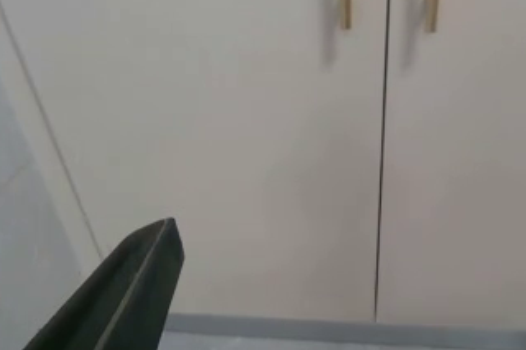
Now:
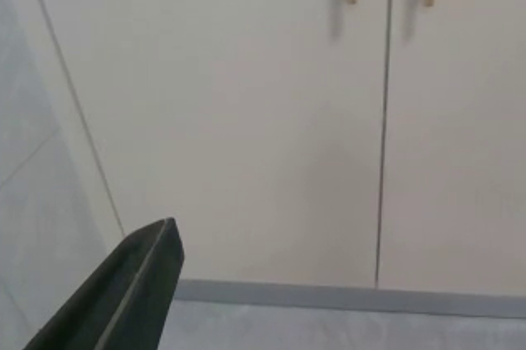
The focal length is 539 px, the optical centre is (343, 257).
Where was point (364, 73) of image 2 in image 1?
[360, 101]
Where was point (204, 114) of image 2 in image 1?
[188, 144]
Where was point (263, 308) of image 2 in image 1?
[256, 340]
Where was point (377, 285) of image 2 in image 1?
[376, 317]
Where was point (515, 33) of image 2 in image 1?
[525, 59]
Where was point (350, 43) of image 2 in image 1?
[345, 70]
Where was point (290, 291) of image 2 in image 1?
[283, 324]
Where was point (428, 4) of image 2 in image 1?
[430, 29]
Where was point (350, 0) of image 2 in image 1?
[345, 26]
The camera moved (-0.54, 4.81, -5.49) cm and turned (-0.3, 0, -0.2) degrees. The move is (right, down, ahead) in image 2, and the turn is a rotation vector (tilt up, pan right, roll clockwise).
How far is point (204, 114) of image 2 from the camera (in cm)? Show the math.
Match in image 1: (188, 144)
Lens distortion: small
Corrected for the turn = (188, 144) rotated by (0.3, 0, 0.2) degrees = (188, 141)
Disparity in y = 141 - 114 = 27 px
Pixels from centre = 141 - 257 = -116 px
Depth = (focal length * move down - pixels from centre * move ahead) / disparity = (539 * 4.81 - (-116) * (-5.49)) / 27 = (2592.59 - 636.84) / 27 = 1955.75 / 27 = 72.4 cm
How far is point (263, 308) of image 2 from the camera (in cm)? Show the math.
Match in image 1: (256, 340)
Lens distortion: small
Corrected for the turn = (256, 340) rotated by (0.3, 0, 0.2) degrees = (256, 337)
Disparity in y = 337 - 308 = 29 px
Pixels from centre = 337 - 257 = 80 px
Depth = (focal length * move down - pixels from centre * move ahead) / disparity = (539 * 4.81 - 80 * (-5.49)) / 29 = (2592.59 - (-439.2)) / 29 = 3031.79 / 29 = 104.5 cm
